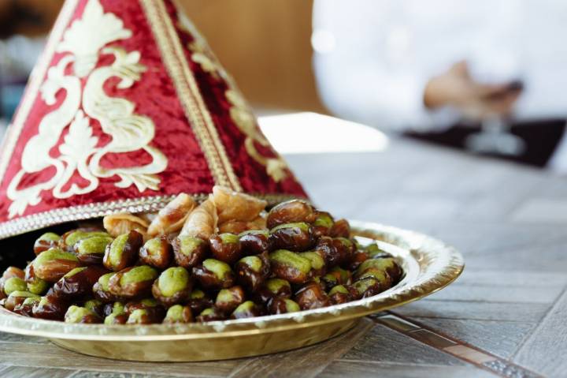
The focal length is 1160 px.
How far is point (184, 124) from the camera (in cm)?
101.1
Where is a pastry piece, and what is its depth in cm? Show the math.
Location: (235, 205)
Opposite edges: (213, 200), (261, 211)
Span in pixels = √((261 − 213)² + (211 − 200)²) = 49 px
Real span ≈ 3.9 cm
Distance = focal length × real span ÷ span in pixels = 1160 × 3.9 ÷ 49 = 92.3 cm
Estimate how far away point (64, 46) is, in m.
1.043
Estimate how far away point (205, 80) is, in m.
1.056
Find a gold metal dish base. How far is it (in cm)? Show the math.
Location: (209, 345)
Opposite edges: (53, 342), (358, 319)
Span in pixels = √((358 − 53)² + (342 − 319)²) = 306 px
Real span ≈ 21.5 cm
Distance = focal length × real span ÷ span in pixels = 1160 × 21.5 ÷ 306 = 81.5 cm
